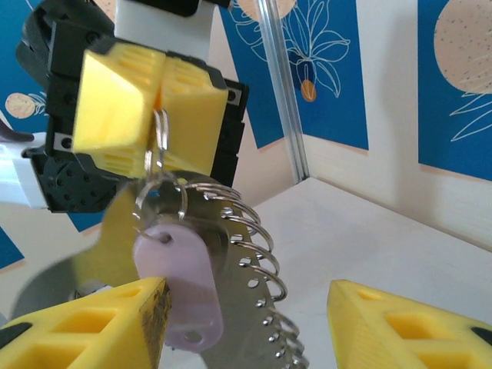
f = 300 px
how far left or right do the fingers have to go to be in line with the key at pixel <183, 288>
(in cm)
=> 2.0 cm left
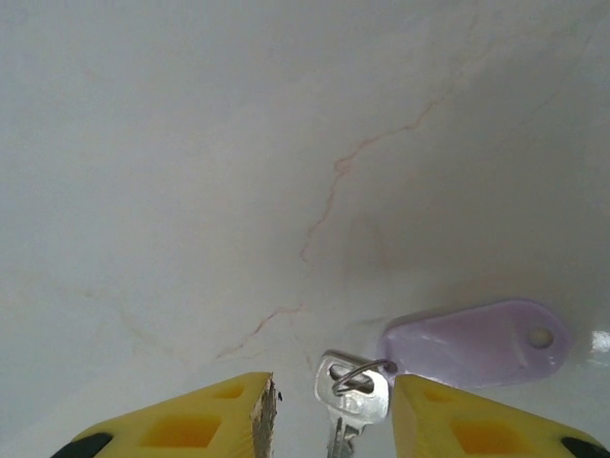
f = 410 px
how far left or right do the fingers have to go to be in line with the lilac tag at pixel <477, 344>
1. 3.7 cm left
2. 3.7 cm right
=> 2
